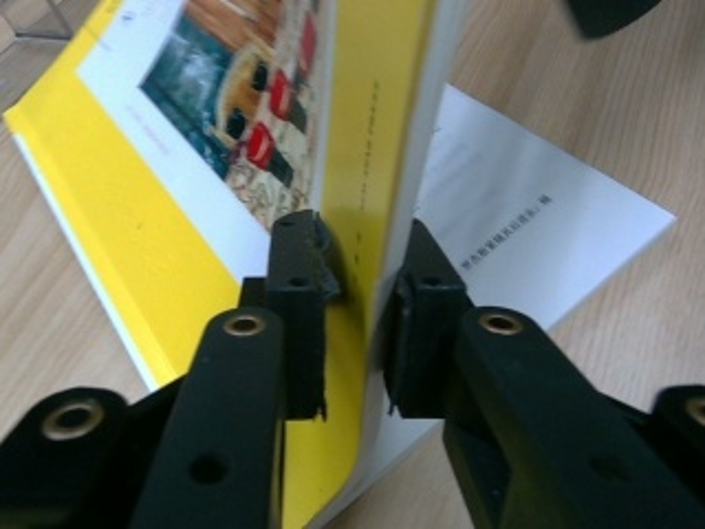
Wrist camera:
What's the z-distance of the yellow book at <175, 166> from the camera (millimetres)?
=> roughly 189 millimetres
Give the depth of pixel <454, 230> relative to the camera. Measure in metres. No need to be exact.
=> roughly 0.16 metres
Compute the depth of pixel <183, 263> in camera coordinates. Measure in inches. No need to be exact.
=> roughly 6 inches
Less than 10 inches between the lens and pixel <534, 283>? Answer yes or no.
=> yes
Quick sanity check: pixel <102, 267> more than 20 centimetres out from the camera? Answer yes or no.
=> no
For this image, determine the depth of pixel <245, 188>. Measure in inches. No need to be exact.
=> roughly 7 inches
